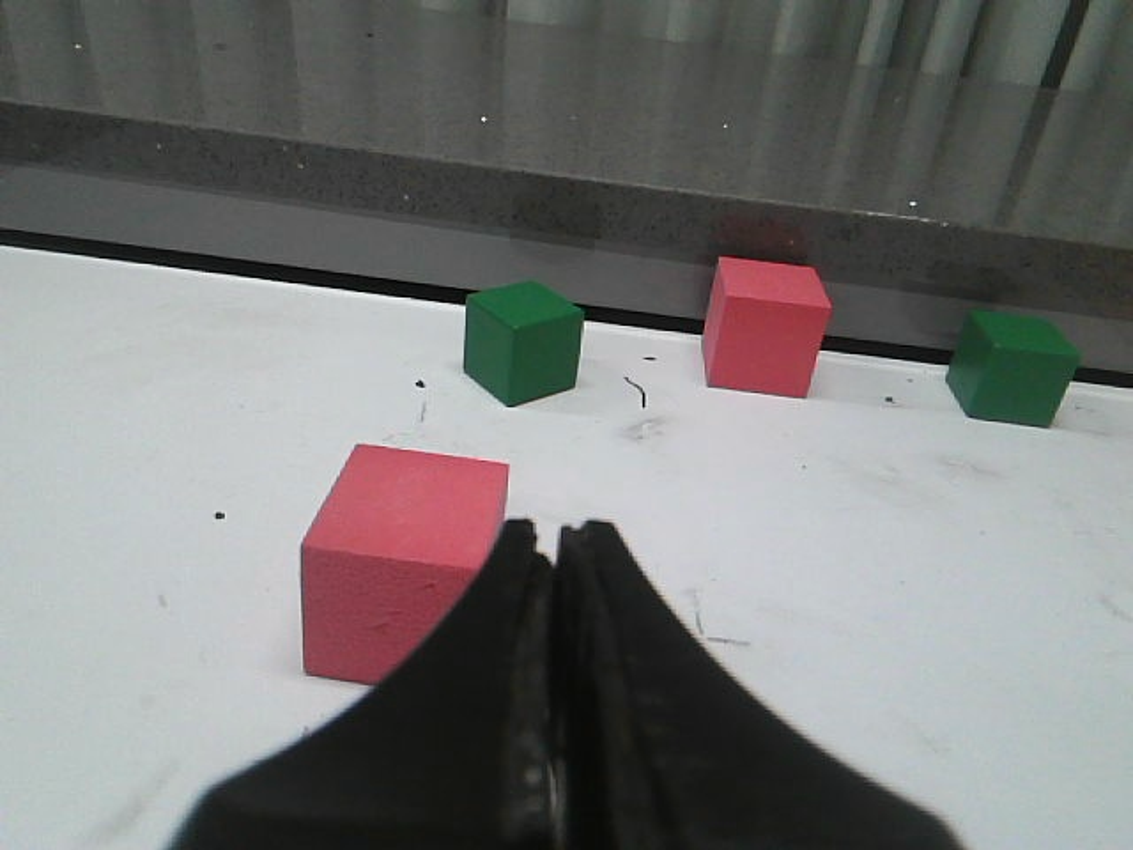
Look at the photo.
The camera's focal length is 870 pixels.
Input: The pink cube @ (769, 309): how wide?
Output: 6.6 centimeters or so.
